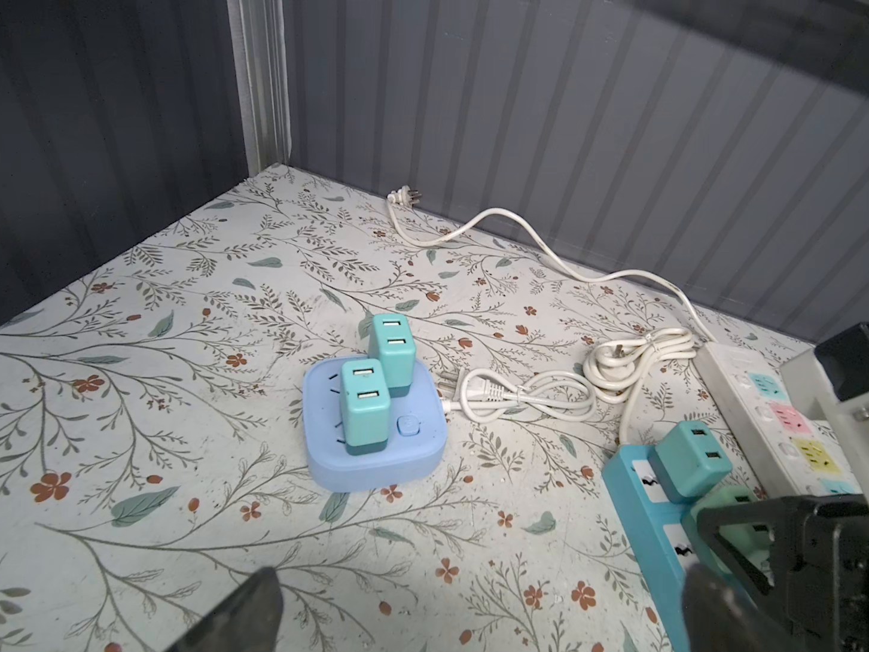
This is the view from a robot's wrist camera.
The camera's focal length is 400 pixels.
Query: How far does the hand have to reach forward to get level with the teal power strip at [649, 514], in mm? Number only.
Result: 149
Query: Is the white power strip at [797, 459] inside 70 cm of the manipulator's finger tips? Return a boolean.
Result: True
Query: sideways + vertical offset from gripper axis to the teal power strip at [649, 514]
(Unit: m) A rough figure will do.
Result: right by 0.12, down by 0.14
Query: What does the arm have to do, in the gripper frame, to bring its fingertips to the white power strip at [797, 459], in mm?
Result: right by 295, down by 156, forward by 228
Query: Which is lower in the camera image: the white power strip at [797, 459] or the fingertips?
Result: The fingertips
